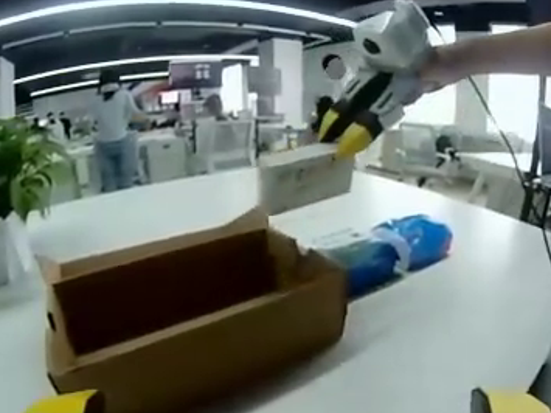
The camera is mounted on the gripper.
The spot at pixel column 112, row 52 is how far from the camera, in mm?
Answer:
5595 mm from the camera.
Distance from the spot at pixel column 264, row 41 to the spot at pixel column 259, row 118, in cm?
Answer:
They're about 326.4 cm apart.
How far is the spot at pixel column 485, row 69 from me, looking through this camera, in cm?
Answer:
The depth is 32.5 cm.
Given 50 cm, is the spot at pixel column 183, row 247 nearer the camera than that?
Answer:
yep
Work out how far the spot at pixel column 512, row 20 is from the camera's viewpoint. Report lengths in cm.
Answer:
Roughly 327.8 cm from the viewpoint.
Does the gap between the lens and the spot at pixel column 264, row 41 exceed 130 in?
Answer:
yep
